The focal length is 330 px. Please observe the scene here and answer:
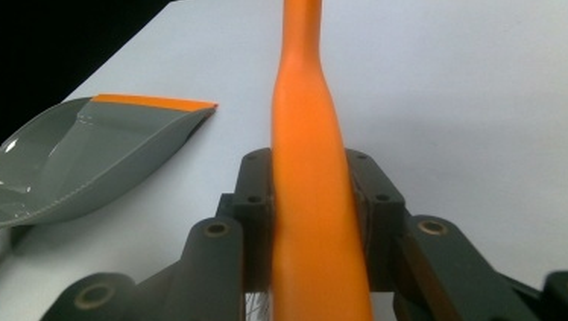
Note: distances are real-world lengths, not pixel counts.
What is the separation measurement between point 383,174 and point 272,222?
1.27 inches

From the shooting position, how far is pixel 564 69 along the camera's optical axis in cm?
15.7

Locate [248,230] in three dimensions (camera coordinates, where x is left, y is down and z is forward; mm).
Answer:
(8, 16, 75)

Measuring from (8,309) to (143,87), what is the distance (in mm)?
209

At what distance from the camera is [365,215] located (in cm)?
7.7

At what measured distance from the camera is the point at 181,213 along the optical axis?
188mm

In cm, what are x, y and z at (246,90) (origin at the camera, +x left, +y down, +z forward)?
(2.8, -5.3, 24.7)

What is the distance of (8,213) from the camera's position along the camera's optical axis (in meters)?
0.22

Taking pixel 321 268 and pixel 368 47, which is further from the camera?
pixel 368 47

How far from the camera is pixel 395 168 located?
6.14 inches

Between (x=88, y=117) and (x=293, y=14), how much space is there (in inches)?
11.03

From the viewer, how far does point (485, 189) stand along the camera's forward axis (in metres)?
0.13

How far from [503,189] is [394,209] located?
0.274ft

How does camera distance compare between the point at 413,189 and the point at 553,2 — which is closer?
the point at 413,189

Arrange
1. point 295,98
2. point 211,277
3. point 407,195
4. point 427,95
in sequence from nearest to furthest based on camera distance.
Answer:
point 211,277 → point 295,98 → point 407,195 → point 427,95

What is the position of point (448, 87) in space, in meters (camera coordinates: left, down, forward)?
(-0.087, -0.039, 0.176)

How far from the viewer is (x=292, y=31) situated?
10.3 centimetres

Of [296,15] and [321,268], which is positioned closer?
[321,268]

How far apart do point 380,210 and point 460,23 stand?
184 mm

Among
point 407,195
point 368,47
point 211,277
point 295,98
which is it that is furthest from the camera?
point 368,47

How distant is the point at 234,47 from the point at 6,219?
0.22 meters

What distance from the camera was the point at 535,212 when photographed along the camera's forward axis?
122mm

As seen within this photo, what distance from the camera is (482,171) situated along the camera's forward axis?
13.9 cm
